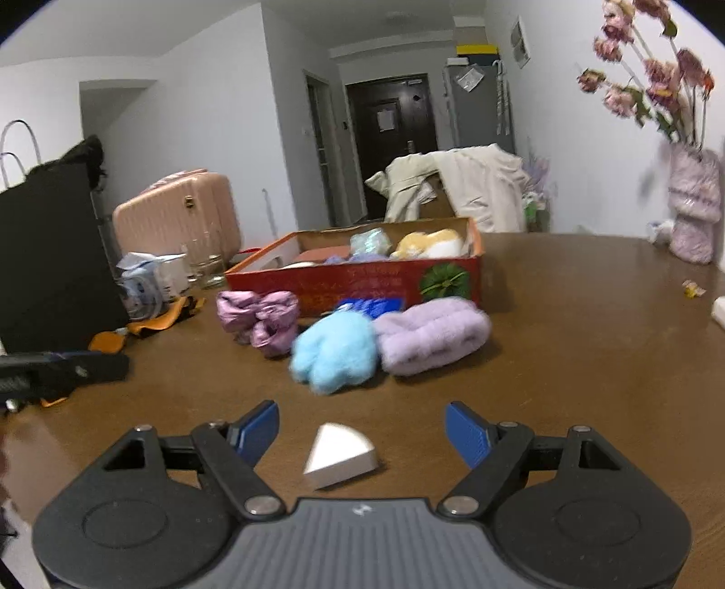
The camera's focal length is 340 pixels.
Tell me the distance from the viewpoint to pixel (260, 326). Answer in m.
About 0.363 meters.
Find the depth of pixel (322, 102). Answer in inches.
About 137.8 inches.
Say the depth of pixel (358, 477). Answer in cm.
About 20.5 centimeters.
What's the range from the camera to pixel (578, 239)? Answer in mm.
About 582 millimeters.
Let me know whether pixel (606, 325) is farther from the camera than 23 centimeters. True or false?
True.
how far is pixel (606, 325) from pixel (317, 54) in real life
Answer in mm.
About 4404 millimeters.
